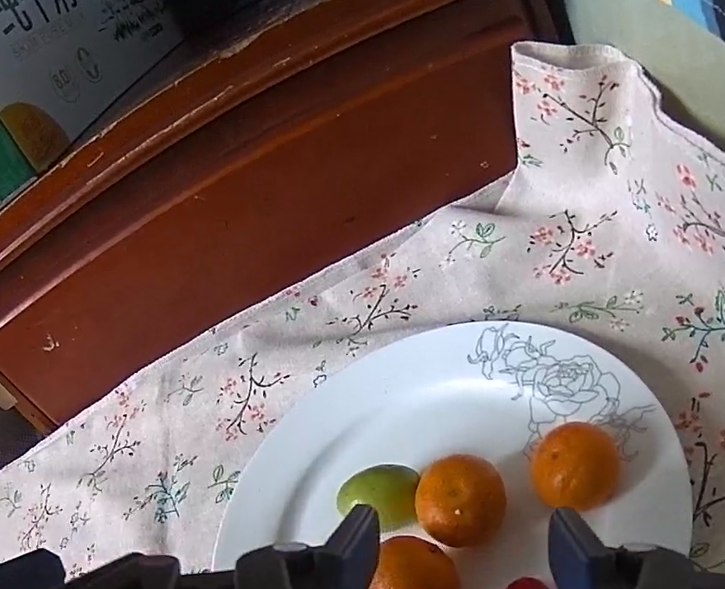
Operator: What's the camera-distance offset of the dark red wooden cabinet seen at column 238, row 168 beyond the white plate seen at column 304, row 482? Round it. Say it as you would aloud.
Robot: seven centimetres
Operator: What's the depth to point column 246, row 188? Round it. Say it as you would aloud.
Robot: thirty-six centimetres
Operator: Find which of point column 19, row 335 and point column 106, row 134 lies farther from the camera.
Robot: point column 19, row 335
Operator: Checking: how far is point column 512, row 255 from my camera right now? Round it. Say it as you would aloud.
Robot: thirty-three centimetres
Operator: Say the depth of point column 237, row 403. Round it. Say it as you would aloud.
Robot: thirty-six centimetres
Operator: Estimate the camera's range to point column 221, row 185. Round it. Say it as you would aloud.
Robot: thirty-six centimetres
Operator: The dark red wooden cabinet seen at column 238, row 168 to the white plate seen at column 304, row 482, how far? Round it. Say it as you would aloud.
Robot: eighteen centimetres
